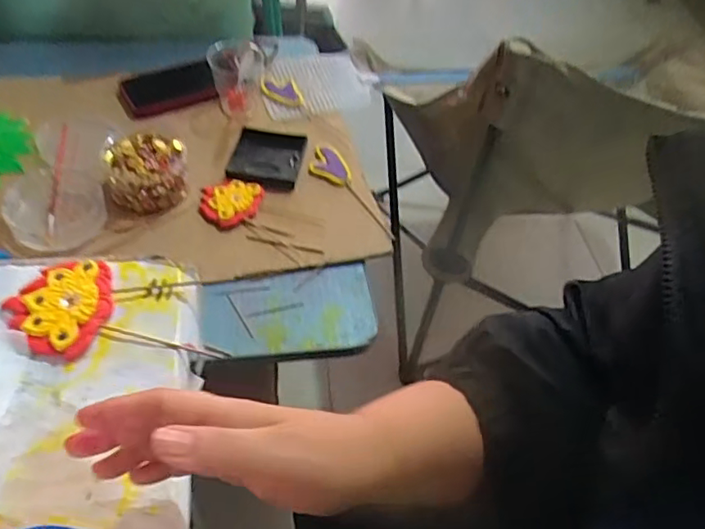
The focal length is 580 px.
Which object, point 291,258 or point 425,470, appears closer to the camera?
point 425,470

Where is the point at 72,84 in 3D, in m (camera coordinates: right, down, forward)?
(-0.396, -0.254, 0.808)

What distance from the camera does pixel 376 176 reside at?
4.293 feet

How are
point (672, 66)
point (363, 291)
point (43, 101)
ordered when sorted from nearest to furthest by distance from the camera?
point (363, 291)
point (43, 101)
point (672, 66)

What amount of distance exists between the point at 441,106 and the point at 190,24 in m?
0.479

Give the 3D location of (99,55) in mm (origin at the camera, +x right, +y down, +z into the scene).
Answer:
(-417, -344, 942)

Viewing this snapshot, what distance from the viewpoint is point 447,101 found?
2.341ft

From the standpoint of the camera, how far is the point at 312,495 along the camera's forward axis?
27.5cm

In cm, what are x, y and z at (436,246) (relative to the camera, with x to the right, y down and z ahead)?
(11.6, -2.6, 80.9)

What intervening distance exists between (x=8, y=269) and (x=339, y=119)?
1.833 feet

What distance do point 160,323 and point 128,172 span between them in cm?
31.3

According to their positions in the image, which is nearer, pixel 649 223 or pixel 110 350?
pixel 110 350

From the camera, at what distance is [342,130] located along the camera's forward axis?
0.860m

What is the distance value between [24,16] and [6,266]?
0.617 m

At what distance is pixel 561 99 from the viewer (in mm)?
588

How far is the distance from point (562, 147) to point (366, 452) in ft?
1.662

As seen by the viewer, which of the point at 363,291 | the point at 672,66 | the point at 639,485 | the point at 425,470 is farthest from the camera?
the point at 672,66

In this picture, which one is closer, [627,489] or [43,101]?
[627,489]

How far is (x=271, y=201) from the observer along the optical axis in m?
0.713

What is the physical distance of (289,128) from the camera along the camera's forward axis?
32.32 inches

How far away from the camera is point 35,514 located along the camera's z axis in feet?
1.113

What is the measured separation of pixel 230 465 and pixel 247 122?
652 millimetres

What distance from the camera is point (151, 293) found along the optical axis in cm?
43.7
